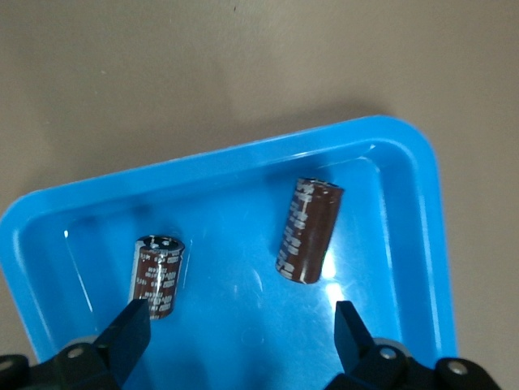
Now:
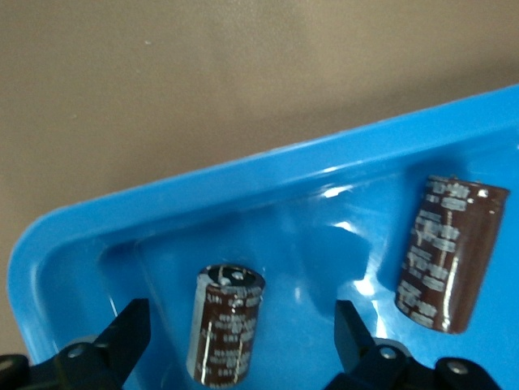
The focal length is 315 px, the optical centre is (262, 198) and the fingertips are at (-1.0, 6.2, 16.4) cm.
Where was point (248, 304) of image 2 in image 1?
[169, 261]
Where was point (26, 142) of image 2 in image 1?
[9, 140]
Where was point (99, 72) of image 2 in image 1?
[67, 91]
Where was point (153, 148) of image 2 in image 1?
[107, 149]
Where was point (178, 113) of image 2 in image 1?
[126, 124]
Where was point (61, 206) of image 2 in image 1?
[36, 190]
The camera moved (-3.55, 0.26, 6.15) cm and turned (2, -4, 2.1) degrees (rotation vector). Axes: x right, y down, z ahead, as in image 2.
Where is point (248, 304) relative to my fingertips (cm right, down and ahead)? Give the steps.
Match in image 1: (169, 261)
Lens distortion: small
Without the rotation = (169, 261) rotated by (-2, 4, -2.1) degrees = (194, 274)
Parallax in x = 194 − 248 = -54 px
Pixels from centre = 194 − 262 = -68 px
Depth = (focal length × move right − pixels from centre × move ahead) / parallax = (315 × (-3.55) − (-68) × 6.15) / (-54) = (-1118.25 − (-418.2)) / (-54) = -700.05 / (-54) = 13.0 cm
Right of the camera = (x − centre x) × depth / focal length = (248 − 262) × 13.0 / 315 = -0.6 cm
Down from the camera = (y − centre y) × depth / focal length = (304 − 198) × 13.0 / 315 = 4.4 cm
From the fingertips = (right, down, depth) − fingertips = (-0.6, 4.4, 13.0) − (-1.0, 6.2, 16.4) = (0.4, -1.8, -3.4) cm
Between the fingers? no
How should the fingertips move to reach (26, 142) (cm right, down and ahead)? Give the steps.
Match in image 1: (9, 140)
Lens distortion: small
Without the rotation = (9, 140) rotated by (-2, 4, -2.1) degrees = (43, 162)
Parallax in y = 162 − 142 = 20 px
Pixels from centre = 162 − 198 = -36 px
Depth = (focal length × move down − pixels from centre × move ahead) / parallax = (315 × 0.26 − (-36) × 6.15) / 20 = (81.9 − (-221.4)) / 20 = 303.3 / 20 = 15.2 cm
Right of the camera = (x − centre x) × depth / focal length = (26 − 262) × 15.2 / 315 = -11.4 cm
Down from the camera = (y − centre y) × depth / focal length = (142 − 198) × 15.2 / 315 = -2.7 cm
From the fingertips = (right, down, depth) − fingertips = (-11.4, -2.7, 15.2) − (-1.0, 6.2, 16.4) = (-10.4, -8.9, -1.2) cm
Between the fingers? no
